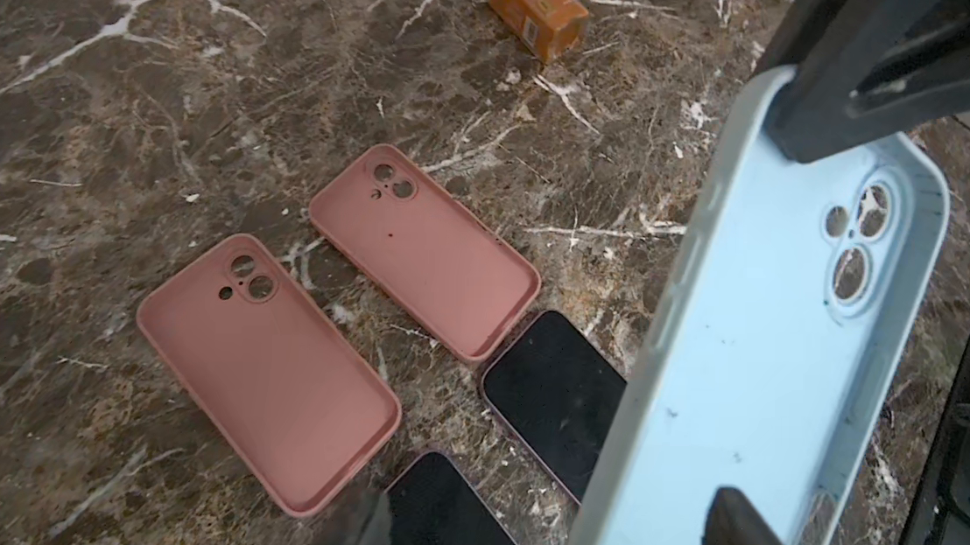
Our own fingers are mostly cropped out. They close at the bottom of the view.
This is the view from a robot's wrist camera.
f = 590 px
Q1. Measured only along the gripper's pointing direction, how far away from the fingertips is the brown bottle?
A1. 42 cm

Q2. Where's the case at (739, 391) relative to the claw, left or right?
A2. right

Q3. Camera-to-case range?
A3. 15 cm

